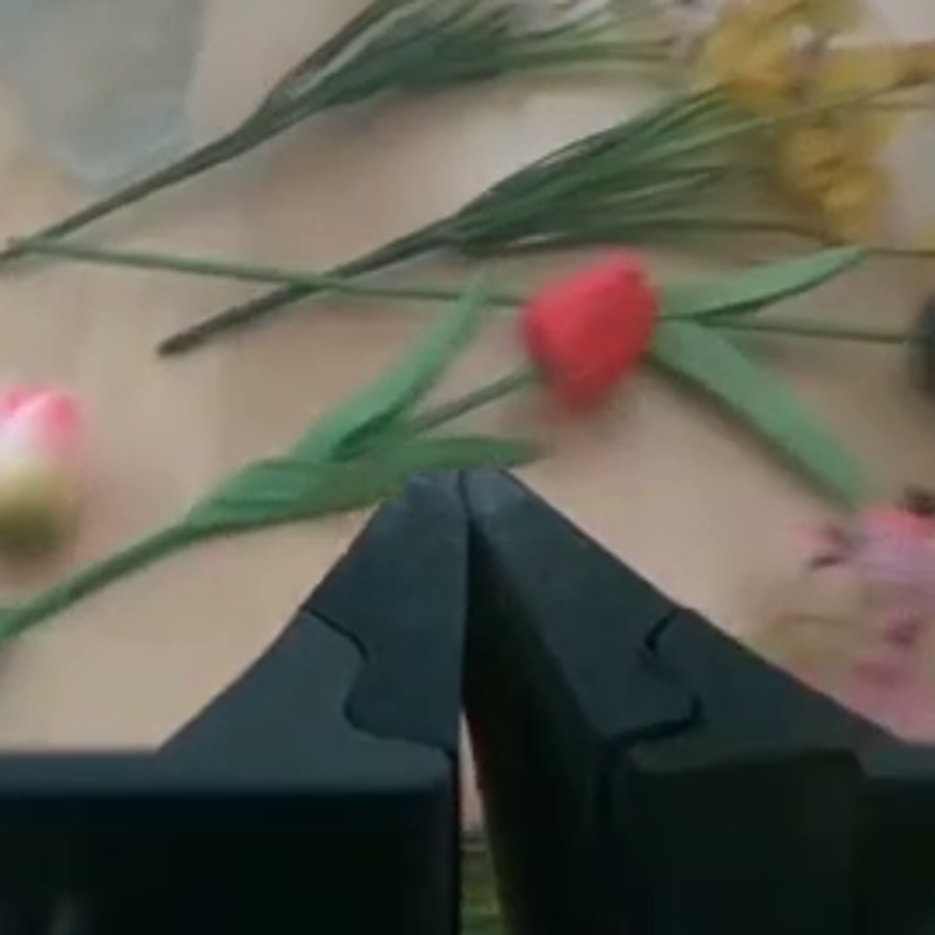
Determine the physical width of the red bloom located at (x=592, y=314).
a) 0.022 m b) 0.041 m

b)

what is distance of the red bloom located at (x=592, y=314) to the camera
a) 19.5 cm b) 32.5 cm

b)

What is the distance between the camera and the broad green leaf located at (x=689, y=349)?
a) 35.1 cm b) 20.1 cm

a)

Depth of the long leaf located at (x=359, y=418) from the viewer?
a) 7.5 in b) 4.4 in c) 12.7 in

c)

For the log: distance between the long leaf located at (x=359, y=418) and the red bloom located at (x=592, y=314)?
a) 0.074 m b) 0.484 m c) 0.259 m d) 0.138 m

a)

